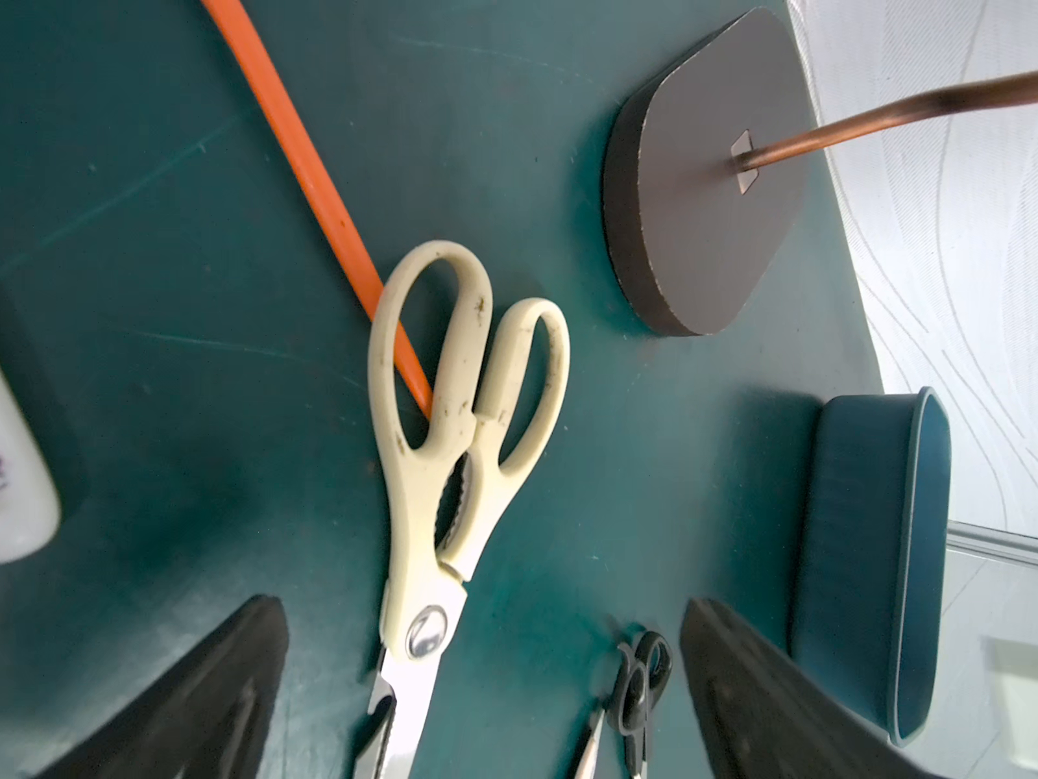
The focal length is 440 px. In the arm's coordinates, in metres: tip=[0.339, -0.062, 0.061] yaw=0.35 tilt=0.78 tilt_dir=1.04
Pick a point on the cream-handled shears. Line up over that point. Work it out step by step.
Cream-handled shears: pixel (409, 500)
Going straight down, the gripper lands at: (402, 563)
Gap right in the picture ≈ 0.001 m
Gap up in the picture ≈ 0.018 m
Picture right, in the arm's axes = (cos(yaw), sin(yaw)) = (cos(0.35), sin(0.35)) = (0.939, 0.343)
Picture up, in the arm's axes = (-sin(yaw), cos(yaw)) = (-0.343, 0.939)
Move = gap right · picture right + gap up · picture up = 0.001 · (0.939, 0.343) + 0.018 · (-0.343, 0.939) = (-0.005, 0.017) m
Target = tip + move = (0.339, -0.062) + (-0.005, 0.017) = (0.334, -0.045) m
Length of the move = √((-0.005)² + 0.017²) = 0.018 m
Lined up already (within 0.02 m)? 0.018 < 0.02, so yes
